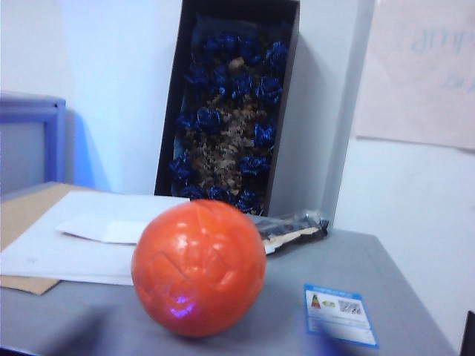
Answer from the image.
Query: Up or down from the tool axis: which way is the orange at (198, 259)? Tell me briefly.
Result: The gripper should go down.
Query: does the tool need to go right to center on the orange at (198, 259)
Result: no
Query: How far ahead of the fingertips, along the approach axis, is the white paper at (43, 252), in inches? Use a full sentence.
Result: For the fingertips to be even with the white paper at (43, 252), the arm must advance 5.1 inches.
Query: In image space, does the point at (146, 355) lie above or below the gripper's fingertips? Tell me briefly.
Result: The point at (146, 355) appears below the gripper's fingertips in the photo.
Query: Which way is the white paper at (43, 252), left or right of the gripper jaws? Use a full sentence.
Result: With respect to the fingers, the white paper at (43, 252) is located on the left.
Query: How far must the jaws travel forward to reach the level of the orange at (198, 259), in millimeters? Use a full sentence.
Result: The approach depth from the fingertips to the orange at (198, 259) is about 59 millimeters.
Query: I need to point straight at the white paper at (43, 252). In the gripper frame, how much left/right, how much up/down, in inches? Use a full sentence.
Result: It's 5.8 inches to the left and 4.2 inches down in the gripper's frame.
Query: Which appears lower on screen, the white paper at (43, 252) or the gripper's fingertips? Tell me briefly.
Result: In the photo, the gripper's fingertips appear lower than the white paper at (43, 252).
